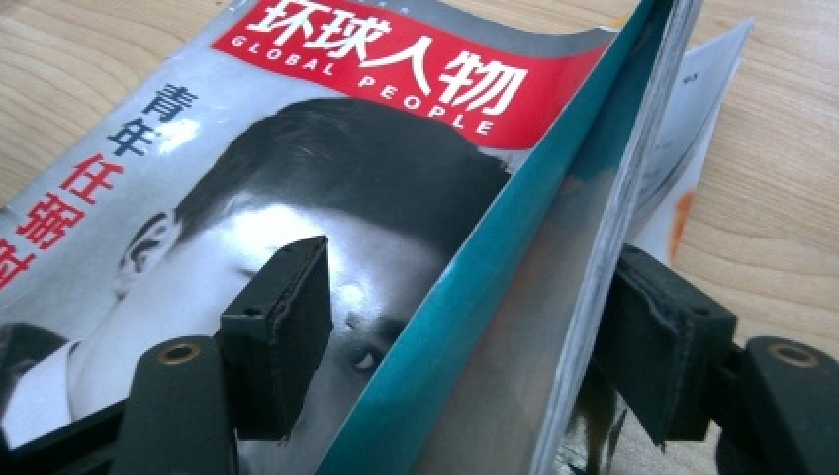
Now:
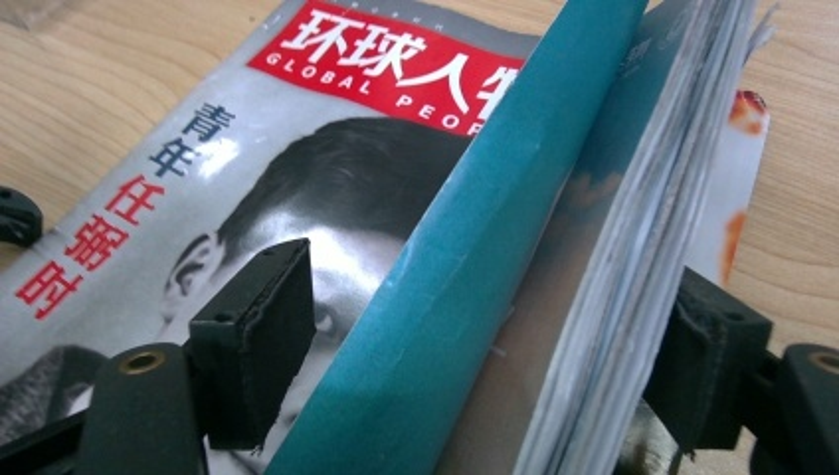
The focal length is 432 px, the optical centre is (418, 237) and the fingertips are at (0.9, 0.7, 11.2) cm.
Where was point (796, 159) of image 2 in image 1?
[740, 138]
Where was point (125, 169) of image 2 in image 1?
[83, 148]
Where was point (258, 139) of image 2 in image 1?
[220, 120]
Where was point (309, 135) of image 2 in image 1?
[271, 115]
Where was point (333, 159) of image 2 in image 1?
[293, 138]
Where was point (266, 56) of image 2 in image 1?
[231, 38]
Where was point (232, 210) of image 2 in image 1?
[191, 189]
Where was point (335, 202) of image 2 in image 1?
[294, 180]
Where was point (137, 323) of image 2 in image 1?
[89, 300]
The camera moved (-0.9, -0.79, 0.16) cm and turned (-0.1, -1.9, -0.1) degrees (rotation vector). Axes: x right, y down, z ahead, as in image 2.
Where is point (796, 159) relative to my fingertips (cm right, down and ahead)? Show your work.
Same point in image 1: (740, 138)
Lens distortion: small
Without the rotation = (740, 138) rotated by (0.1, 1.9, 0.1) degrees = (763, 135)
Parallax in x = 763 − 796 = -33 px
Pixels from centre = 763 − 418 = 345 px
Depth = (focal length × move right − pixels from centre × move ahead) ÷ parallax = (432 × (-0.9) − 345 × 0.16) ÷ (-33) = (-388.8 − 55.2) ÷ (-33) = -444 ÷ (-33) = 13.5 cm
Right of the camera = (x − centre x) × depth ÷ focal length = (796 − 418) × 13.5 ÷ 432 = 11.8 cm
Down from the camera = (y − centre y) × depth ÷ focal length = (159 − 237) × 13.5 ÷ 432 = -2.4 cm
From the fingertips = (right, down, depth) − fingertips = (11.8, -2.4, 13.5) − (0.9, 0.7, 11.2) = (10.9, -3.1, 2.3) cm
Would closing now pinch that exact spot? no
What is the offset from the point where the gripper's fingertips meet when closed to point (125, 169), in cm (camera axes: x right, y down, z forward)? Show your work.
Same point in image 1: (83, 148)
Lens distortion: small
Without the rotation = (83, 148) rotated by (0.1, 1.9, 0.1) degrees = (105, 149)
Parallax in x = 105 − 125 = -20 px
Pixels from centre = 105 − 418 = -313 px
Depth = (focal length × move right − pixels from centre × move ahead) ÷ parallax = (432 × (-0.9) − (-313) × 0.16) ÷ (-20) = (-388.8 − (-50.08)) ÷ (-20) = -338.72 ÷ (-20) = 16.9 cm
Right of the camera = (x − centre x) × depth ÷ focal length = (125 − 418) × 16.9 ÷ 432 = -11.5 cm
Down from the camera = (y − centre y) × depth ÷ focal length = (169 − 237) × 16.9 ÷ 432 = -2.7 cm
From the fingertips = (right, down, depth) − fingertips = (-11.5, -2.7, 16.9) − (0.9, 0.7, 11.2) = (-12.4, -3.4, 5.7) cm
Would closing now pinch that exact spot? no
